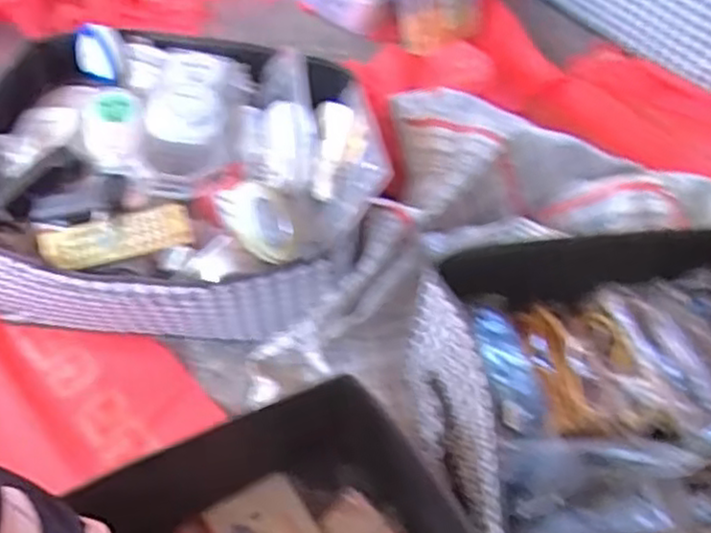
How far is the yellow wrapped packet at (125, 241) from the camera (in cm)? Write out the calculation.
Edge pixels: (39, 254), (191, 220)
Real span ≈ 15.7 cm
Span in pixels = √((191 − 39)² + (254 − 220)²) = 156 px
Focal length ≈ 730 px
Distance = focal length × real span ÷ span in pixels = 730 × 15.7 ÷ 156 = 73.5 cm
